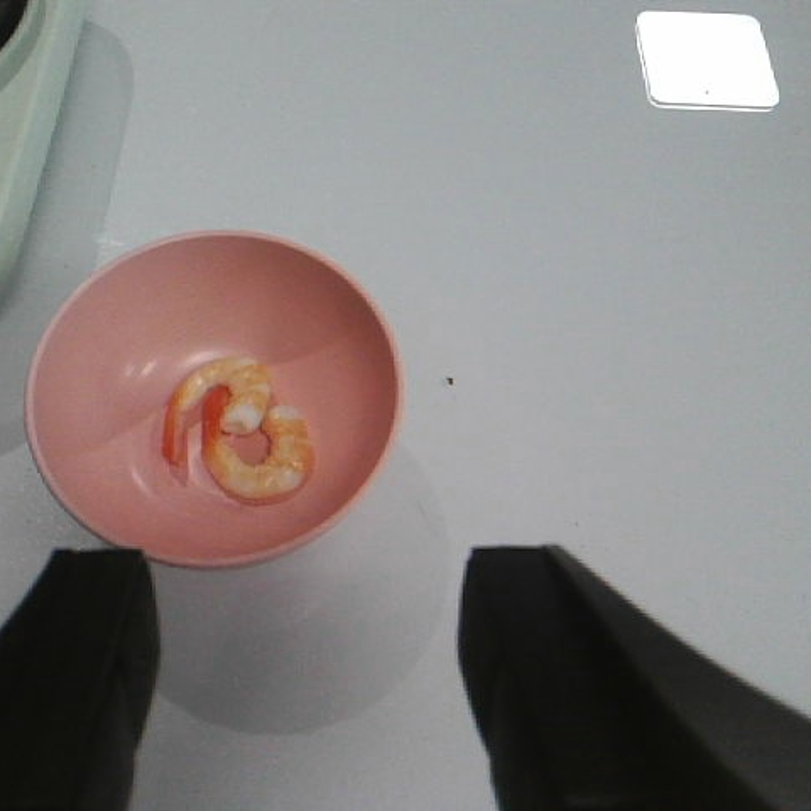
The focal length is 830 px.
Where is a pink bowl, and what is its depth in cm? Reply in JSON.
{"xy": [190, 299], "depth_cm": 34.1}
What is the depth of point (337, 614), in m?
0.317
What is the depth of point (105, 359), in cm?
33.1
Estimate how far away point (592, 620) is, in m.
0.090
